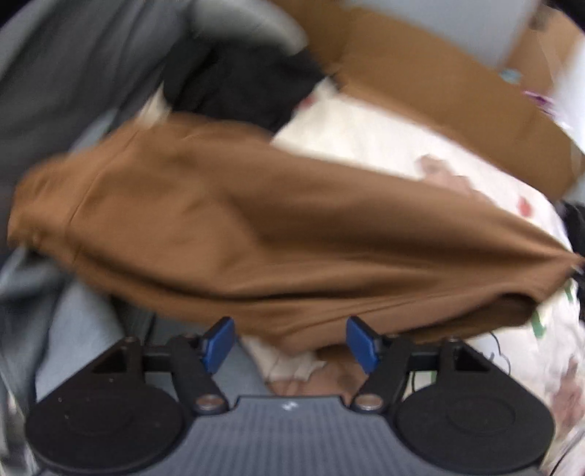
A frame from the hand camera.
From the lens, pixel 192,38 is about 304 mm away.
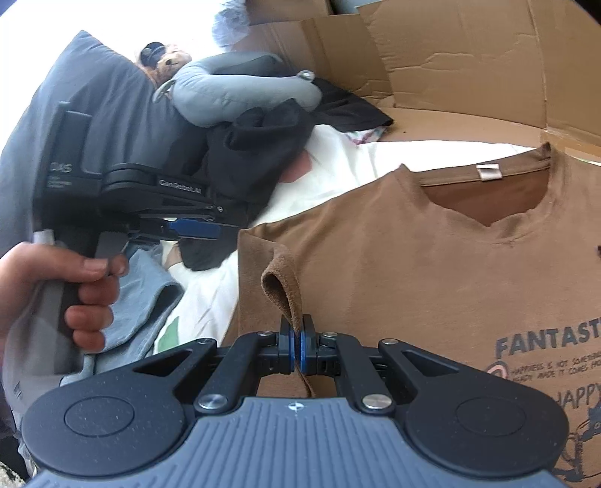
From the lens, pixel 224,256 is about 340 mm away.
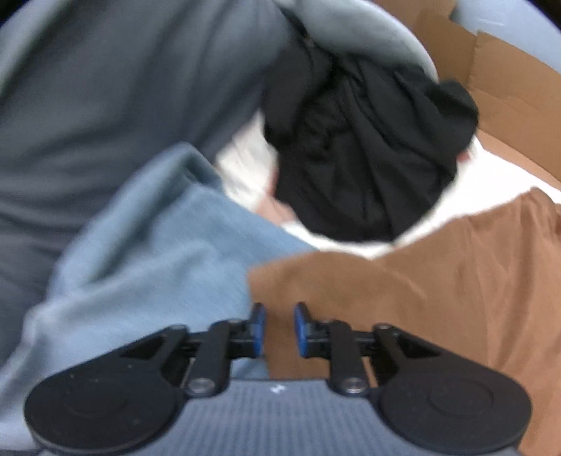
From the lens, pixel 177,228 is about 206 mm away.
